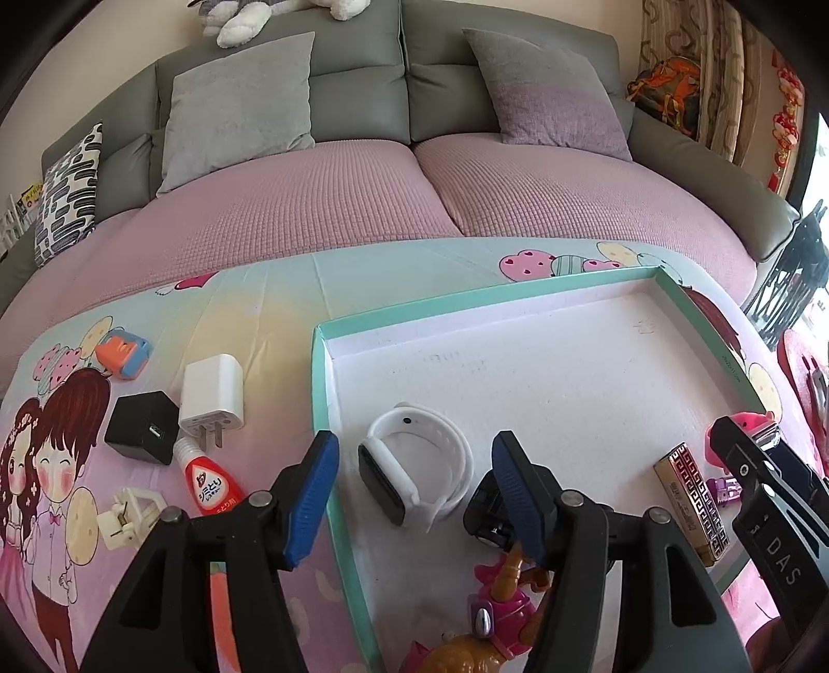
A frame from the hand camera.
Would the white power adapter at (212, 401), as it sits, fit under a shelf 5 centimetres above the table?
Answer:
yep
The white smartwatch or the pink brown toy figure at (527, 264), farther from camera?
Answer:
the pink brown toy figure
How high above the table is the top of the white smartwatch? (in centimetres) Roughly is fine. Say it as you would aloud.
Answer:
three centimetres
